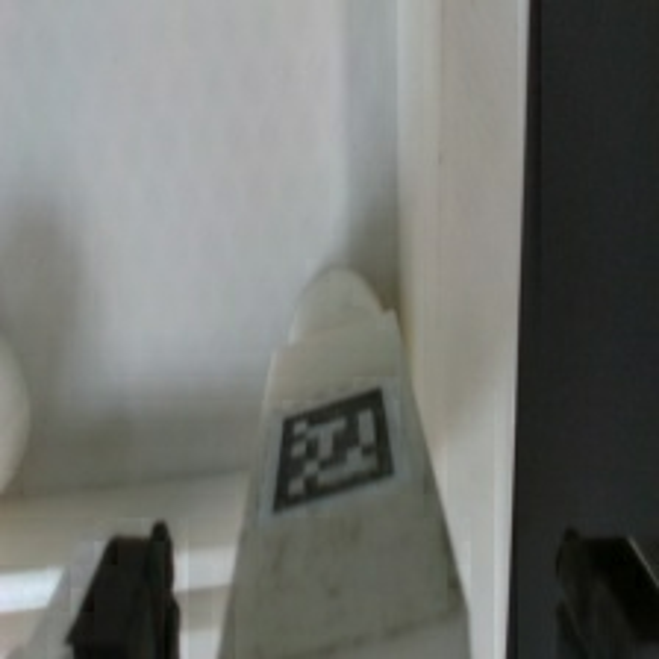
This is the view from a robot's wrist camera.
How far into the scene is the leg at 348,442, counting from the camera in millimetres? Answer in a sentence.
It's 87 millimetres away.
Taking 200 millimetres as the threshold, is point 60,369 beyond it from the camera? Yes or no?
no
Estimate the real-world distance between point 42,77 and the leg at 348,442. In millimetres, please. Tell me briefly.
Roughly 113 millimetres.
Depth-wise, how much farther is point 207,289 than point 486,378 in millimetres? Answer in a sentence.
I'd say 21 millimetres.
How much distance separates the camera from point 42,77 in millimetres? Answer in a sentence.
I'd say 135 millimetres.
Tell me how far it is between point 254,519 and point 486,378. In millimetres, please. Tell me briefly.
Somewhere around 72 millimetres.
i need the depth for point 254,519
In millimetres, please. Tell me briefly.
Somewhere near 79 millimetres.
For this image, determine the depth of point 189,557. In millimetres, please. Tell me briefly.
Estimated at 132 millimetres.
